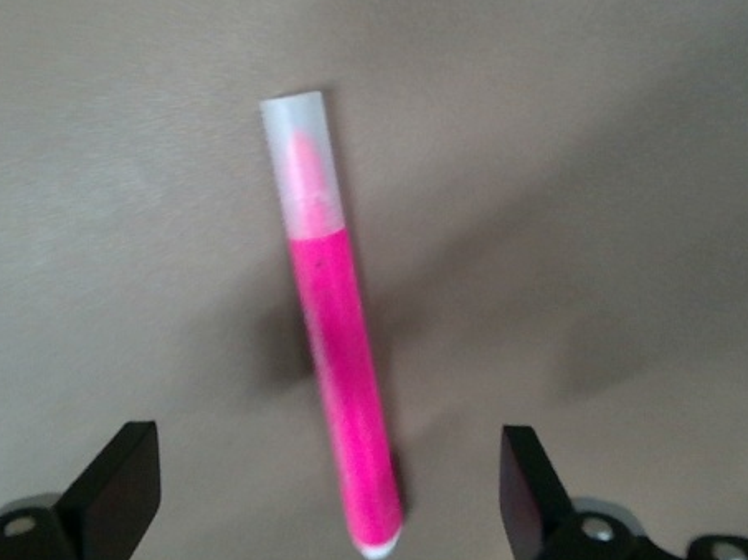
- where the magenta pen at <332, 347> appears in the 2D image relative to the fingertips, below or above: above
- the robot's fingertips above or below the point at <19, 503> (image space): above
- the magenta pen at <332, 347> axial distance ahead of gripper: 0.008 m
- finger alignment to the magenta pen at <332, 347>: left by 0.001 m and up by 0.024 m
